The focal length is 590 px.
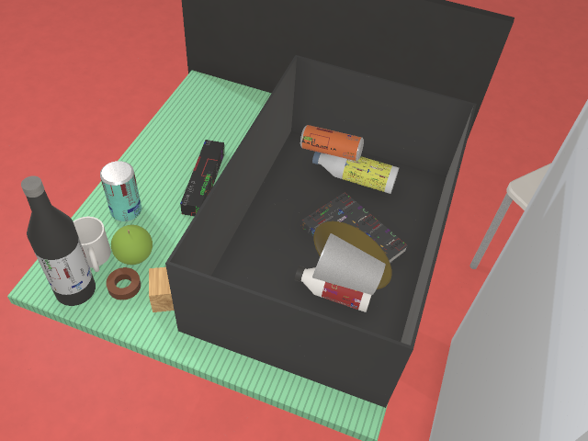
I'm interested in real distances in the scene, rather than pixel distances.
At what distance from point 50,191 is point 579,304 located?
6.943ft

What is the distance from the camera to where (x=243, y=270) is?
3.894 ft

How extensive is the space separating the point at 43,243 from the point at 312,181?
0.608 meters

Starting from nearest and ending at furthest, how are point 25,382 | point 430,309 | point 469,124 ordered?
point 469,124, point 25,382, point 430,309

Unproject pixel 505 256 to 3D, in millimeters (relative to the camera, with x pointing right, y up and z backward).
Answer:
(577, -99, -1608)

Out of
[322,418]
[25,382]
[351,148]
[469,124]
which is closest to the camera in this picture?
[322,418]

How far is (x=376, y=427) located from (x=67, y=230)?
618mm

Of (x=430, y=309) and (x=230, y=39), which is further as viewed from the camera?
(x=430, y=309)

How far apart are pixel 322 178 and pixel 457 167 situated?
349mm

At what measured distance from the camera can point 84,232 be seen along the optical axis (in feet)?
3.893

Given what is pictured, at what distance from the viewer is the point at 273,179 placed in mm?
1349

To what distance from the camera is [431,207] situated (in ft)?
4.349

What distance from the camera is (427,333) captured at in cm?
212.1

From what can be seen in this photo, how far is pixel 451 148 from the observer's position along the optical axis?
132.3 cm

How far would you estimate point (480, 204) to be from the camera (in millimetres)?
2534

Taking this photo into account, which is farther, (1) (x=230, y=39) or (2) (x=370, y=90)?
(1) (x=230, y=39)

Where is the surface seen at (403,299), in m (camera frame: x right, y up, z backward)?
(0.217, -0.155, -1.168)

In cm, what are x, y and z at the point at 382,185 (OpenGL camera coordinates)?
(19.6, 7.8, -130.8)

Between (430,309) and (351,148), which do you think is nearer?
(351,148)

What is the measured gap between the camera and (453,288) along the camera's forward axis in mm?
2250

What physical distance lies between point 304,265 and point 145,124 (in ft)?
5.763

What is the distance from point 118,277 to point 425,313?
1.338 metres

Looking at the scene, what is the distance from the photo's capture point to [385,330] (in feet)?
3.678
